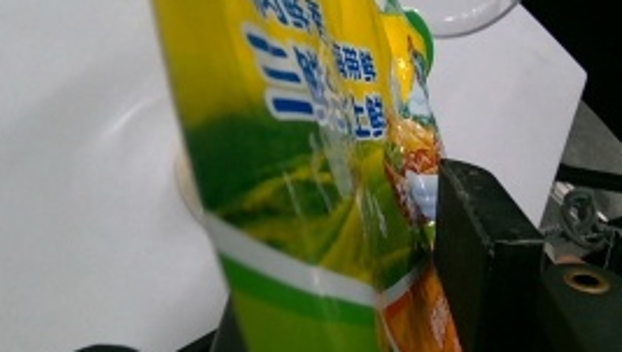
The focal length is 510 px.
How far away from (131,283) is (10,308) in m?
0.048

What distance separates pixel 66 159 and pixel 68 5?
8.9 centimetres

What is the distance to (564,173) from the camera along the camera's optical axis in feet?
4.646

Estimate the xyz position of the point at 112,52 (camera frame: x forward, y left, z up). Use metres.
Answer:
(0.282, 0.106, 0.066)

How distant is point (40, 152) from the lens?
0.246 metres

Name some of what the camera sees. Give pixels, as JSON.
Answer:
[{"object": "pouch", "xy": [320, 206]}]

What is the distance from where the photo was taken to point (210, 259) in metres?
0.262

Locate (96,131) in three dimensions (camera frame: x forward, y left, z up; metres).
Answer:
(0.262, 0.107, 0.022)

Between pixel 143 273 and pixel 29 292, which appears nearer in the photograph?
pixel 29 292

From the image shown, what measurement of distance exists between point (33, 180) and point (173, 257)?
72 millimetres

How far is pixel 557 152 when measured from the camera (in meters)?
0.421

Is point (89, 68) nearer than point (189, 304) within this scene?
No

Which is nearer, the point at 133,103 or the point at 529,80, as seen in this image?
the point at 133,103

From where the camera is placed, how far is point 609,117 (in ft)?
4.447

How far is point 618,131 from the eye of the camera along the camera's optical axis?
1377 mm

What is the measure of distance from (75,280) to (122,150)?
68 mm

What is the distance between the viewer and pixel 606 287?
0.232ft

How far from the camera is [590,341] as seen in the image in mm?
60
